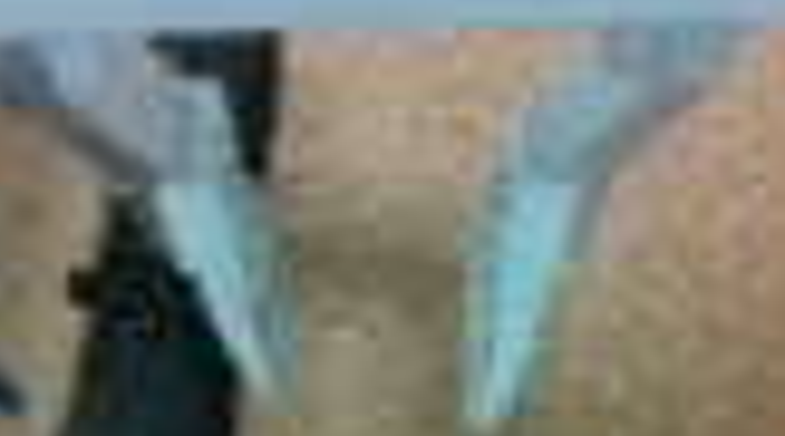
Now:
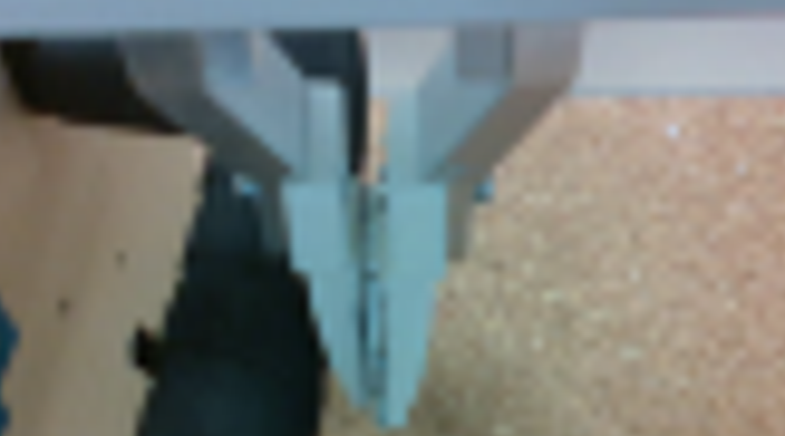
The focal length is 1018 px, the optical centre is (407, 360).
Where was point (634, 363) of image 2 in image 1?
[351, 221]
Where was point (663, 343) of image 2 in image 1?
[380, 200]
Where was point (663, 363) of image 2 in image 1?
[377, 220]
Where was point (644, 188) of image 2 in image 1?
[385, 39]
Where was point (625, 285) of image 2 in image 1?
[353, 143]
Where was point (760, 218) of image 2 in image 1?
[490, 66]
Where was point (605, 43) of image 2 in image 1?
out of view
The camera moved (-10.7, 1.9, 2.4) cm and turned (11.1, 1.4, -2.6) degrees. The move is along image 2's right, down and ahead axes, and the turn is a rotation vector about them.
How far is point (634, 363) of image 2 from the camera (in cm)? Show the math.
In image 1: (351, 221)
Lens distortion: small
With the camera's turn undone = (351, 221) rotated by (-11.1, -1.4, 2.6) degrees = (328, 416)
Disparity in x = 328 - 634 = -306 px
Pixels from centre = 328 - 407 = -79 px
Depth = (focal length · move right - pixels from centre · move ahead) / disparity = (1018 · (-10.7) - (-79) · 2.4) / (-306) = (-10892.6 - (-189.6)) / (-306) = -10703 / (-306) = 35.0 cm
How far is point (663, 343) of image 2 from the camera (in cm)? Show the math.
In image 1: (380, 200)
Lens distortion: small
With the camera's turn undone = (380, 200) rotated by (-11.1, -1.4, 2.6) degrees = (358, 397)
Disparity in x = 358 - 663 = -305 px
Pixels from centre = 358 - 407 = -49 px
Depth = (focal length · move right - pixels from centre · move ahead) / disparity = (1018 · (-10.7) - (-49) · 2.4) / (-305) = (-10892.6 - (-117.6)) / (-305) = -10775 / (-305) = 35.3 cm
